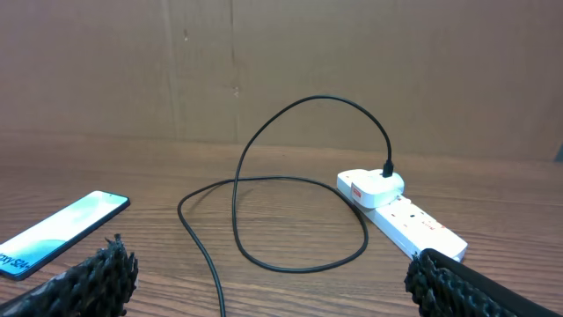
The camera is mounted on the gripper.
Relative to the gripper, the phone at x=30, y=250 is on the left.
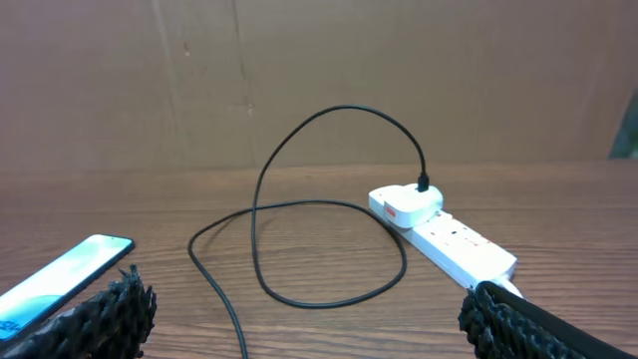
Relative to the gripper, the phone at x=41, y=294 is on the left.
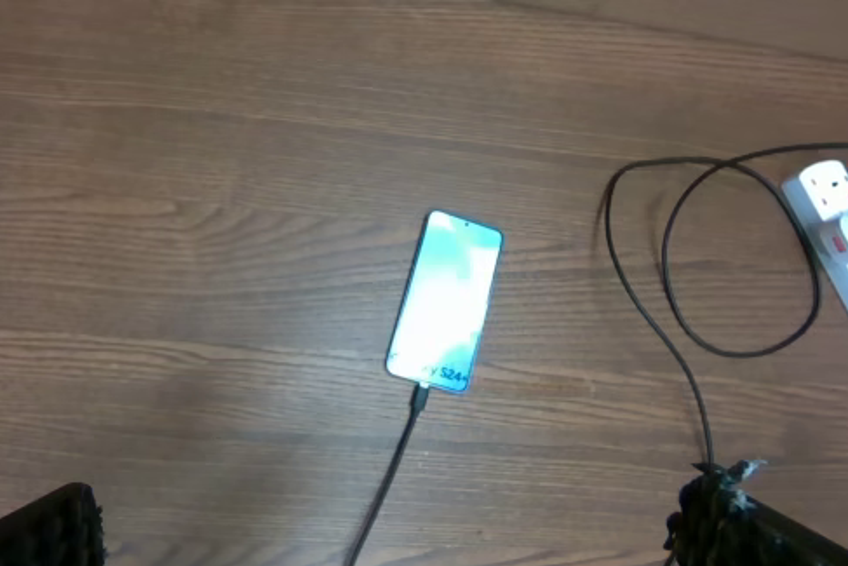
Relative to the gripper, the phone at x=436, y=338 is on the right.
